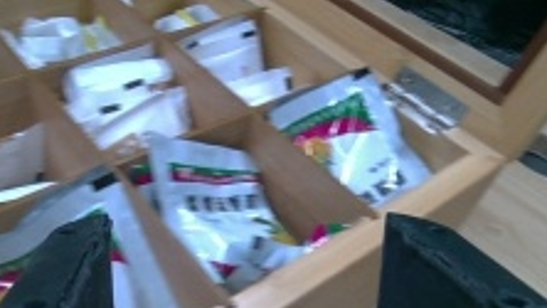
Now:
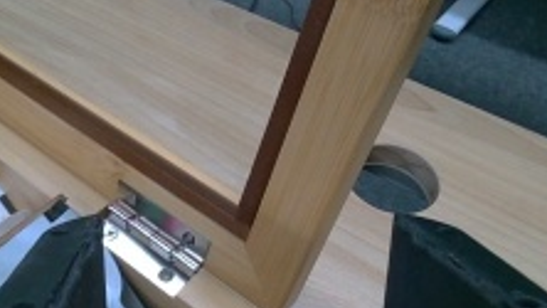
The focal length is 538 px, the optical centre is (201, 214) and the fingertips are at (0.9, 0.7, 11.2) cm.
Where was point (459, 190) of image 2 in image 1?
out of view
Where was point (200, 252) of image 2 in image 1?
[457, 116]
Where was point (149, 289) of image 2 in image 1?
[417, 133]
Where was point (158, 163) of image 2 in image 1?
[438, 57]
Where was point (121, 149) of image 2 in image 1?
[410, 45]
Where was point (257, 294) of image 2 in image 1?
[497, 142]
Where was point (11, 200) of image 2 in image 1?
[293, 81]
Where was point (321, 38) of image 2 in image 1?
out of view
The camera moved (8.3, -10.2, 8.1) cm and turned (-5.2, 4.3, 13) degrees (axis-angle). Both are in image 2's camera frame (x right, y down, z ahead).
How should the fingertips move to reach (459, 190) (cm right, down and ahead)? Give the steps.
In image 1: out of view, so can't triangulate
Estimated depth ≈ 28.3 cm
Right of the camera = (x - centre x) × depth / focal length = (459 - 201) × 28.3 / 538 = 13.6 cm
Down from the camera = (y - centre y) × depth / focal length = (190 - 214) × 28.3 / 538 = -1.3 cm
From the fingertips = (right, down, depth) - fingertips = (13.6, -1.3, 28.3) - (0.9, 0.7, 11.2) = (12.7, -2.0, 17.1) cm
Between the fingers? no
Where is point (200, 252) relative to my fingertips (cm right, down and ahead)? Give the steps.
In image 1: (457, 116)
Lens distortion: small
Corrected for the turn = (457, 116) rotated by (5.2, -4.3, -13) degrees = (382, 18)
Disparity in y = 18 - 252 = -234 px
Pixels from centre = 18 - 214 = -196 px
Depth = (focal length × move down - pixels from centre × move ahead) / disparity = (538 × (-10.2) - (-196) × 8.1) / (-234) = (-5487.6 - (-1587.6)) / (-234) = -3900 / (-234) = 16.7 cm
Right of the camera = (x - centre x) × depth / focal length = (200 - 201) × 16.7 / 538 = 0.0 cm
Down from the camera = (y - centre y) × depth / focal length = (252 - 214) × 16.7 / 538 = 1.2 cm
From the fingertips = (right, down, depth) - fingertips = (0.0, 1.2, 16.7) - (0.9, 0.7, 11.2) = (-0.9, 0.5, 5.5) cm
Between the fingers? no
